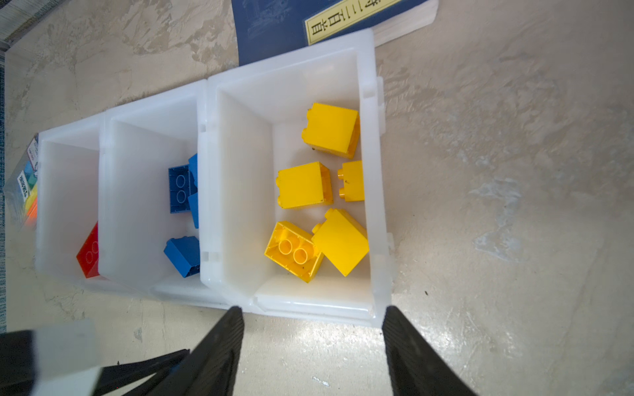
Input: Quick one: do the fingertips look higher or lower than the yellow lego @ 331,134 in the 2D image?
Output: lower
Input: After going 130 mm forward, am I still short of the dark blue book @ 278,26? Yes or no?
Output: yes
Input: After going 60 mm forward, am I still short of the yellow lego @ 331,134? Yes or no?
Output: yes
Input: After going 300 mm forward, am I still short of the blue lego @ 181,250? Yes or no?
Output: no
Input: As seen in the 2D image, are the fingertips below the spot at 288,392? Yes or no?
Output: no
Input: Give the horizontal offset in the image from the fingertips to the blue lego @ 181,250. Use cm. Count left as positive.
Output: 13.6
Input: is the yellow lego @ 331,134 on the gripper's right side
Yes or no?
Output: yes
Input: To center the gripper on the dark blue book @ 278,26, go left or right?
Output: left
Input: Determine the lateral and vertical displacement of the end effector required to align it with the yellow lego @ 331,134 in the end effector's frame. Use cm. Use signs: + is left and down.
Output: -1.7, -4.7
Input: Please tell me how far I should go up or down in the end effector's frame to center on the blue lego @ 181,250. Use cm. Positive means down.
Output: 6.8
